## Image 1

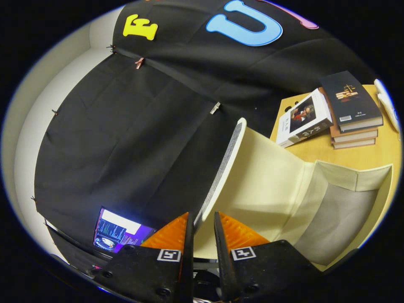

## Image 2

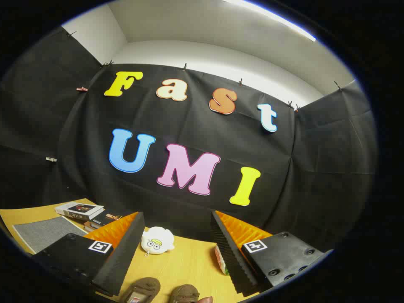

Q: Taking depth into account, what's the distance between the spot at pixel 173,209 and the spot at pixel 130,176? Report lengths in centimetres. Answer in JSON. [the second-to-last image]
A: {"answer_cm": 38.9}
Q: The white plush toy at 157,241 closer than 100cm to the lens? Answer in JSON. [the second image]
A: {"answer": true}
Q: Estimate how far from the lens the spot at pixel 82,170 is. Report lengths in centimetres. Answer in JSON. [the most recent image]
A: {"answer_cm": 77.7}
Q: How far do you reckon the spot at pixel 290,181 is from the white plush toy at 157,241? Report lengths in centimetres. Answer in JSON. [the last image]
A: {"answer_cm": 101.1}
